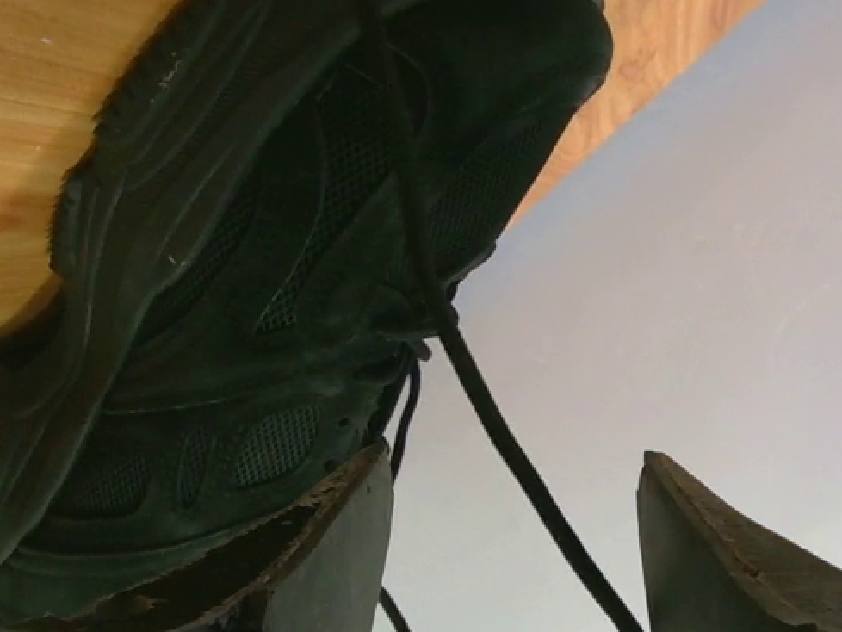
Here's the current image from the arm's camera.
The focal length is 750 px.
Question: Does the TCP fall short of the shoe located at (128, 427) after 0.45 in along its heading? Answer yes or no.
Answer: yes

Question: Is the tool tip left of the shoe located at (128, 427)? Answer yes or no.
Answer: no

